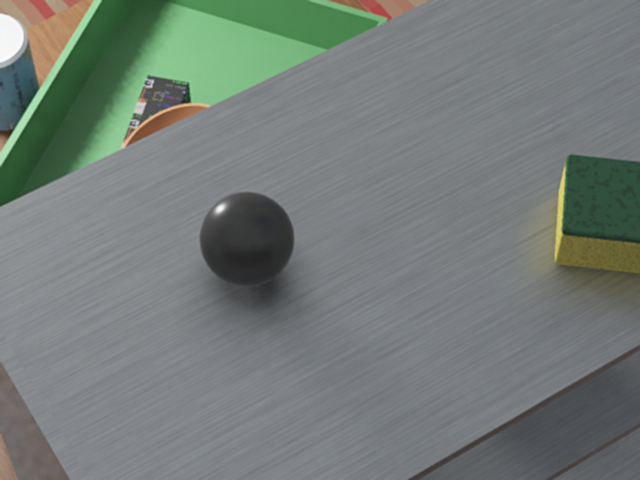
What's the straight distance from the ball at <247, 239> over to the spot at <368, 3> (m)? 1.77 meters
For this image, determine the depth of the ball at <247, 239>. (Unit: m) 0.93 meters
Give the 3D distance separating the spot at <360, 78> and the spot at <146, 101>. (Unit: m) 0.66 meters
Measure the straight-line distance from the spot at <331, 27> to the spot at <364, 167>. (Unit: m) 0.74 meters
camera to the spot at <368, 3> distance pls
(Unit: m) 2.65 meters
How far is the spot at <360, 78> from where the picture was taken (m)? 1.06 meters
